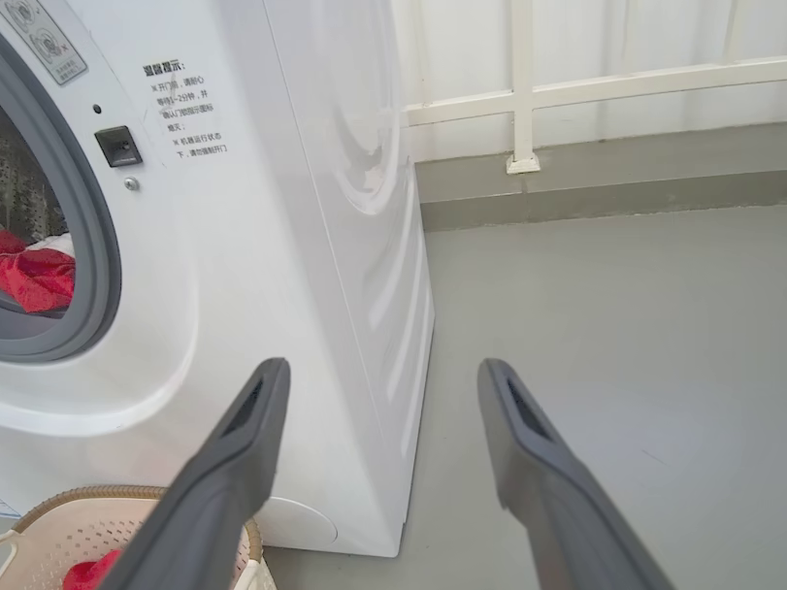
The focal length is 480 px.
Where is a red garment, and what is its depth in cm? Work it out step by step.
Location: (30, 273)
Endpoints: (15, 300), (35, 249)
Span in the image = √((35 − 15)² + (300 − 249)²) = 55 px
Physical span ≈ 5.4 cm
Depth = focal length × physical span / span in the image = 480 × 5.4 / 55 = 47.1 cm
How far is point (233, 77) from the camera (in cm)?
22.6
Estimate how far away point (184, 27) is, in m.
0.214
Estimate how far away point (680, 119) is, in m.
1.129
